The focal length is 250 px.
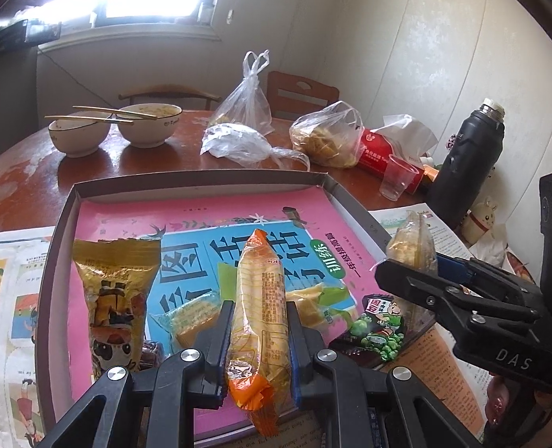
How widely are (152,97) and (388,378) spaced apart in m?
1.27

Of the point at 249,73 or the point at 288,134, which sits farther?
the point at 288,134

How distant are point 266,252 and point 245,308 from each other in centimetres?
4.2

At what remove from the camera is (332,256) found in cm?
23.8

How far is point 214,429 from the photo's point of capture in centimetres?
9.6

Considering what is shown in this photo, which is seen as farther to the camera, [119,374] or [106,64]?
[106,64]

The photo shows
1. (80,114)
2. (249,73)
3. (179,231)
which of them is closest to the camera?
(179,231)

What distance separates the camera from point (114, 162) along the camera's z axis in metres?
0.30

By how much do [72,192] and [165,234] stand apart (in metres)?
0.10

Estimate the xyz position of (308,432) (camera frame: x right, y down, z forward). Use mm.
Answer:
(23, 130, 112)

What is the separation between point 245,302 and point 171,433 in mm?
65

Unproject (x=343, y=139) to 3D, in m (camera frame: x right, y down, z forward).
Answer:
(0.132, -0.165, 0.445)

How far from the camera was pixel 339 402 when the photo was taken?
53mm

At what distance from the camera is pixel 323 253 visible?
0.24m

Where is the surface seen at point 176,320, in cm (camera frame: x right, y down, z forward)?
(-5.5, 5.3, 12.1)

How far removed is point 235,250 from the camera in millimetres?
208

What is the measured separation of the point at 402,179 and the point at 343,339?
0.36 m

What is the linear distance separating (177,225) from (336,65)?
1357mm

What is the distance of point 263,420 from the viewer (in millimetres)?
72

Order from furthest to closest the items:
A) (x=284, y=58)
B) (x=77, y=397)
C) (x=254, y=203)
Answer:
(x=284, y=58)
(x=254, y=203)
(x=77, y=397)

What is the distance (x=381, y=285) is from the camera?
13.1 cm

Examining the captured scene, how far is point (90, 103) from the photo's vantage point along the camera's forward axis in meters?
0.81

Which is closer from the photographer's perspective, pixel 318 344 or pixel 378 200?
pixel 318 344
